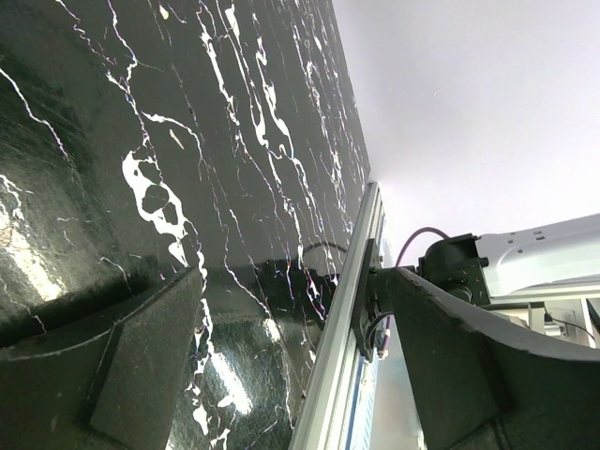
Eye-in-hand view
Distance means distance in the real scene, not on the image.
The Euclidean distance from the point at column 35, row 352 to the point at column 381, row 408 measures 47.7 cm.
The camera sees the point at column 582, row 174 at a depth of 64.7 cm.
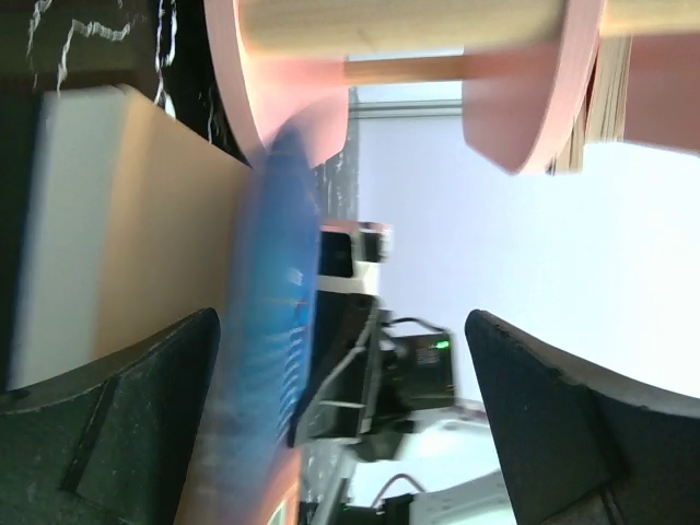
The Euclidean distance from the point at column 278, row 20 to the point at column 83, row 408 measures 19.7 cm.
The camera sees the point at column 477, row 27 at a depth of 19.3 cm.
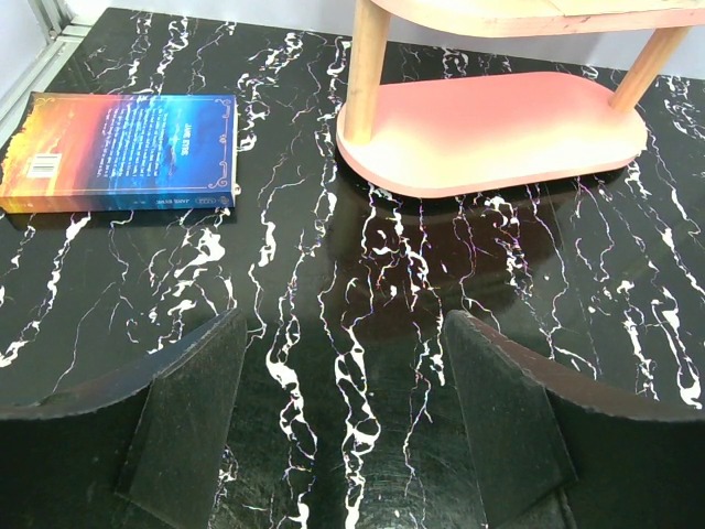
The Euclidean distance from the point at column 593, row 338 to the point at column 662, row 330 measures 7.5 cm.
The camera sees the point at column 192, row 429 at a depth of 10.0 cm.
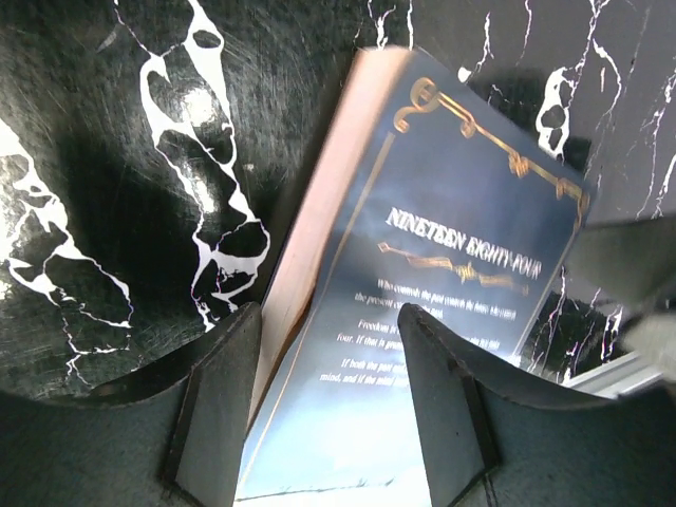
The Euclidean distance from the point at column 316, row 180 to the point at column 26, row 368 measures 10.6 cm.
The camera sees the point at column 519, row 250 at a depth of 18.2 cm.
